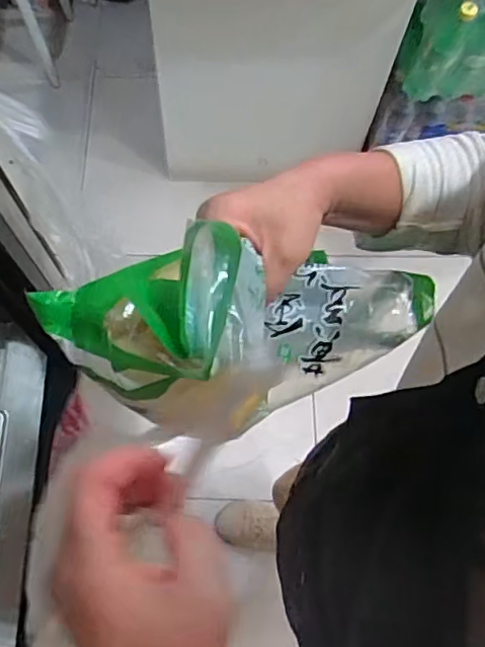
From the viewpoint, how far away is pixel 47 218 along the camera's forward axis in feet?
1.390

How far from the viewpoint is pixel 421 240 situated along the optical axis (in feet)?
1.516

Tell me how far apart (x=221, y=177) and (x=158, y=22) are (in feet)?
2.000

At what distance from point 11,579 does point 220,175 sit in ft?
4.227

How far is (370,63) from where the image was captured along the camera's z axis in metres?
1.237

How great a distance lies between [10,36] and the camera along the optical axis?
70.23 inches

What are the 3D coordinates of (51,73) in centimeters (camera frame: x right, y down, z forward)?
(-58.9, -76.5, 173.4)

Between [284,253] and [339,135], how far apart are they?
1168mm

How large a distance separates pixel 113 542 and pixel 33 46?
188.9cm

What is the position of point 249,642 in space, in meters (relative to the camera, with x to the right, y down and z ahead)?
(0.002, 0.649, 1.301)

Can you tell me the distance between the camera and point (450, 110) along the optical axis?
4.296 ft

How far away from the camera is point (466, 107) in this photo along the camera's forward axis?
129.2 centimetres

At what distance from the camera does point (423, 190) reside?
43.0 cm

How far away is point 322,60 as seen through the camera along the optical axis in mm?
1219

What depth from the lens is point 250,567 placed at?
1359mm

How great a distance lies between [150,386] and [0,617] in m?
0.385

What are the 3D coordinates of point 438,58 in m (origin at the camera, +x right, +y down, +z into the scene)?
(0.344, -0.483, 1.110)
